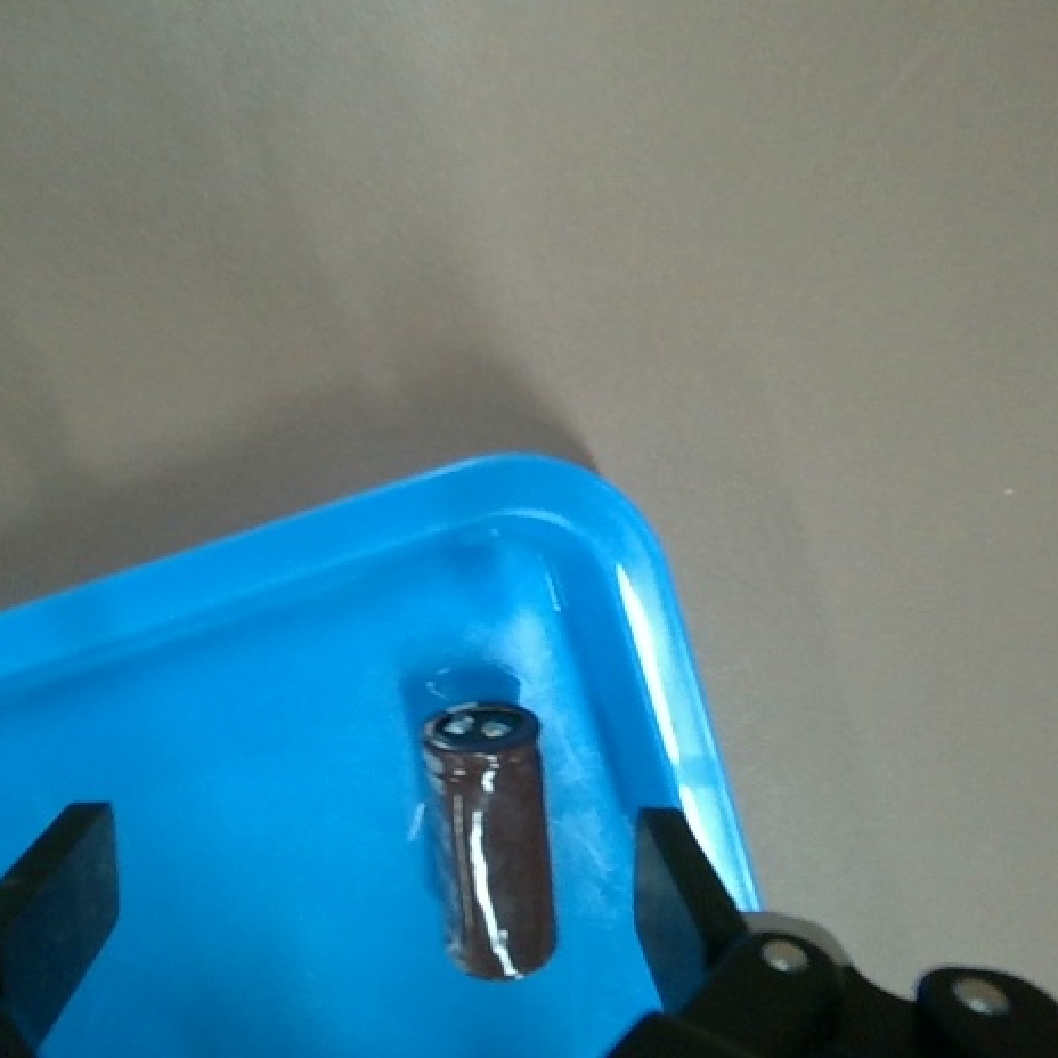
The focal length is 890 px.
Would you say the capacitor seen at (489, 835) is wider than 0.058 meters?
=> No
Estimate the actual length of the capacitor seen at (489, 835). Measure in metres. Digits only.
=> 0.068
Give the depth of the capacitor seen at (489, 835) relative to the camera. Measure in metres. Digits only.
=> 0.210
